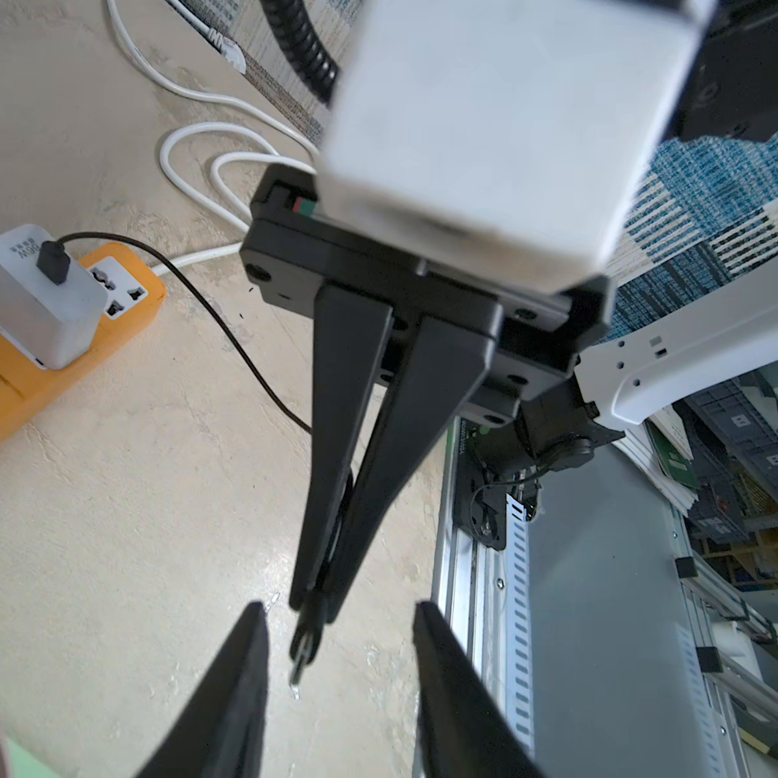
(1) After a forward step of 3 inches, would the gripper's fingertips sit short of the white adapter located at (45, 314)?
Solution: Yep
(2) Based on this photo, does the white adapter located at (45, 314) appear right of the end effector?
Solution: Nope
